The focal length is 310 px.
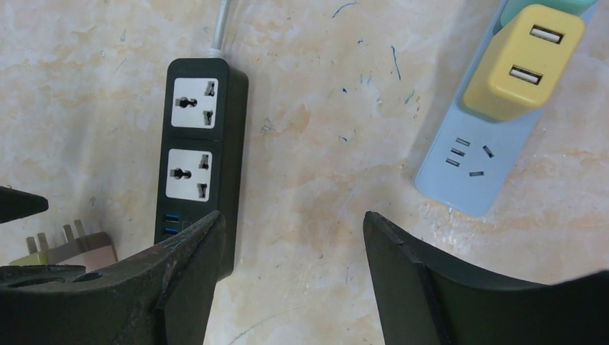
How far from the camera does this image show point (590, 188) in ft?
0.60

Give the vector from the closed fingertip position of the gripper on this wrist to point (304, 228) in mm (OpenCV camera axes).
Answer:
(4, 18, 75)

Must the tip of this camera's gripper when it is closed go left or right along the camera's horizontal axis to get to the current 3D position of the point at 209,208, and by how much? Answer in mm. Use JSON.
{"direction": "left", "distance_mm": 60}

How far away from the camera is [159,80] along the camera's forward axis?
0.833 ft

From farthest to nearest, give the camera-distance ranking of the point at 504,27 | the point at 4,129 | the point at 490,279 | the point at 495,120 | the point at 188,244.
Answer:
the point at 4,129, the point at 495,120, the point at 504,27, the point at 188,244, the point at 490,279

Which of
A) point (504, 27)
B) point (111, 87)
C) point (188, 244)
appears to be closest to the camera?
point (188, 244)

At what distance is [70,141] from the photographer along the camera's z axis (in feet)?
0.90

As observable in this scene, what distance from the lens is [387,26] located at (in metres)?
0.21

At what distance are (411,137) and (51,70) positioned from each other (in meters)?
0.32

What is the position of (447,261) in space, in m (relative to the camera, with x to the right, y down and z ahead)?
(0.040, 0.024, 0.086)

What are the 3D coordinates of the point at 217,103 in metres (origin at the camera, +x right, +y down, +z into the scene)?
(-0.058, -0.047, 0.207)

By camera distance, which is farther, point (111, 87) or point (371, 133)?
point (111, 87)

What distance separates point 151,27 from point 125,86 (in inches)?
2.12

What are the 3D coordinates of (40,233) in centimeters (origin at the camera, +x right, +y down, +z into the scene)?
(-22.7, 5.1, 26.3)

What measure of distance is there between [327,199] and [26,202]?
0.740 feet

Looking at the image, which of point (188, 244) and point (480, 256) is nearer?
point (188, 244)

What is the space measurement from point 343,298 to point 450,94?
15.6 cm

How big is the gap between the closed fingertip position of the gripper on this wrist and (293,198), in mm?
78

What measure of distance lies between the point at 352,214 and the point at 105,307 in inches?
6.85

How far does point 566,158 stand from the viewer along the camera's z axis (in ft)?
0.61

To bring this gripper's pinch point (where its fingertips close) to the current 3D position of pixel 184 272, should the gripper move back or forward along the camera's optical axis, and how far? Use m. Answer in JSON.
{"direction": "back", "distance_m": 0.052}

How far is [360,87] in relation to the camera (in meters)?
0.22

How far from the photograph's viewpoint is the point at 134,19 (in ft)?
0.85

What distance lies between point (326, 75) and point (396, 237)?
0.487 feet

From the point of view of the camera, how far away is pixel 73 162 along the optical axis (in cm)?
27.4

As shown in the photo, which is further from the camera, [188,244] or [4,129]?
[4,129]

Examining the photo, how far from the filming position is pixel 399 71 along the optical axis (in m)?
0.21
